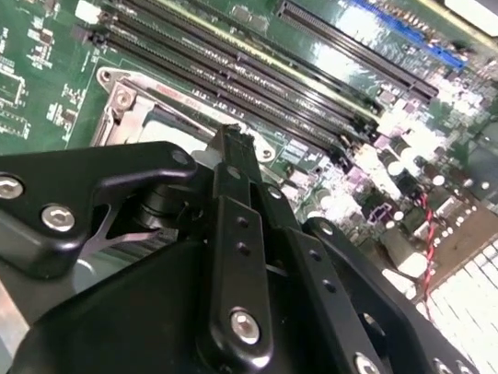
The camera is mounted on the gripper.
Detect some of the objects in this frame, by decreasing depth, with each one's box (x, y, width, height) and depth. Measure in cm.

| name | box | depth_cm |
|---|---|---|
| black expansion slot | [116, 13, 251, 130] | 19.0 |
| red wire | [420, 193, 15, 129] | 18.7 |
| black RAM slot | [103, 33, 238, 122] | 18.2 |
| black RAM slot | [120, 13, 256, 121] | 18.0 |

